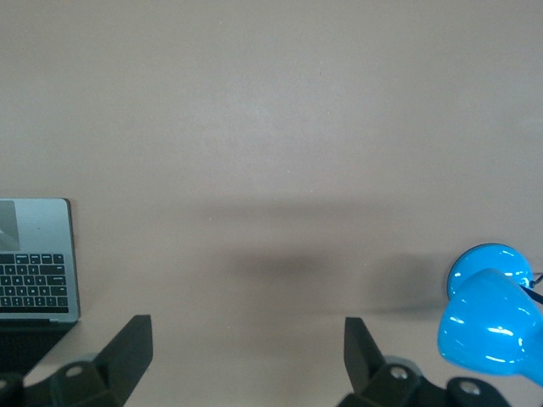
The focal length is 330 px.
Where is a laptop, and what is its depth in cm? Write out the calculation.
Position in the image: (38, 280)
Opposite edges: (39, 198), (39, 359)
Size in pixels = 359 - 198 = 161 px
True size ≈ 24.4 cm
Depth = focal length * true size / size in pixels = 330 * 24.4 / 161 = 50.0 cm
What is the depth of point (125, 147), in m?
0.518
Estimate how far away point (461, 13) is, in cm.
49.2
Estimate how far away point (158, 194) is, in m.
0.529
